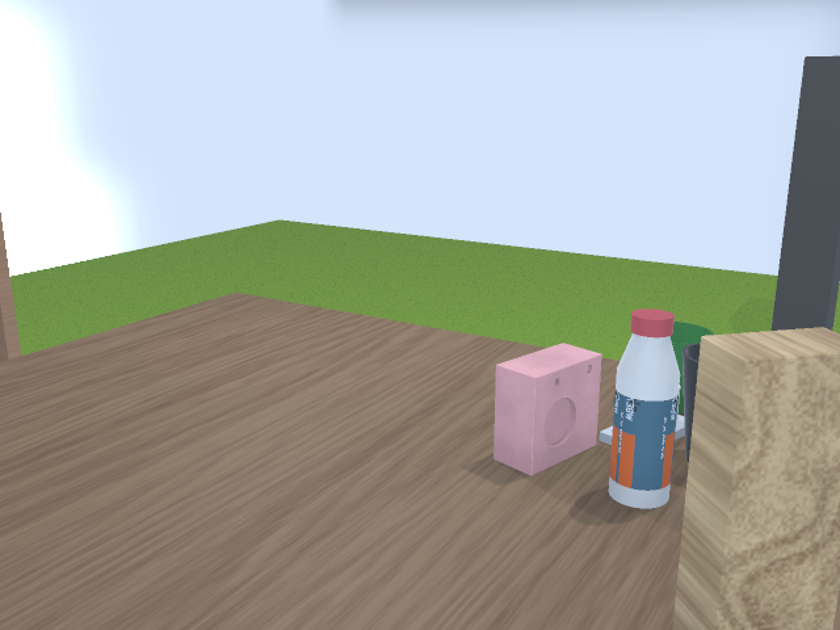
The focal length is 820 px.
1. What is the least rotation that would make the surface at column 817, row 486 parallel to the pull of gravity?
0 degrees
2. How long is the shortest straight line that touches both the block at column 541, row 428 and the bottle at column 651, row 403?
2.0 inches
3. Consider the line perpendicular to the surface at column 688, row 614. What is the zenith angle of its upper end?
90 degrees
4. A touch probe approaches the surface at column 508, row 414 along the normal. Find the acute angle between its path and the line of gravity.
90 degrees
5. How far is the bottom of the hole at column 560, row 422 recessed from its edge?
0.2 inches
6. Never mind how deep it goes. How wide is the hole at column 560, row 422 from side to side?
1.7 inches
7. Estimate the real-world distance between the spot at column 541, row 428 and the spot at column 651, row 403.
4.0 inches
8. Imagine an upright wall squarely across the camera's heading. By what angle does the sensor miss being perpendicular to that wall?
74 degrees
